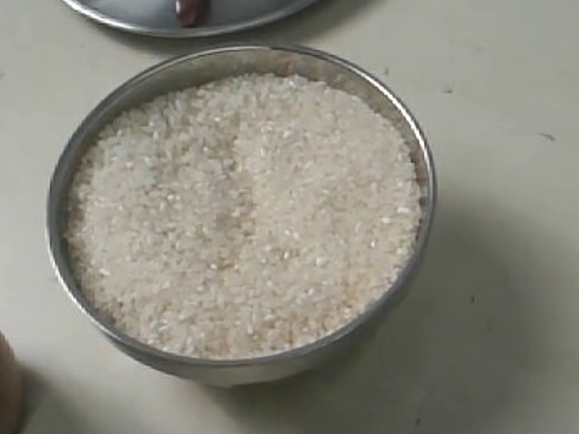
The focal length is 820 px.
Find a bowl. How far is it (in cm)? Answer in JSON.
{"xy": [222, 62], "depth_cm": 32.4}
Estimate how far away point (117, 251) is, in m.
0.287
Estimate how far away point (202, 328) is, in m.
0.271
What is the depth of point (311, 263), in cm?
28.2
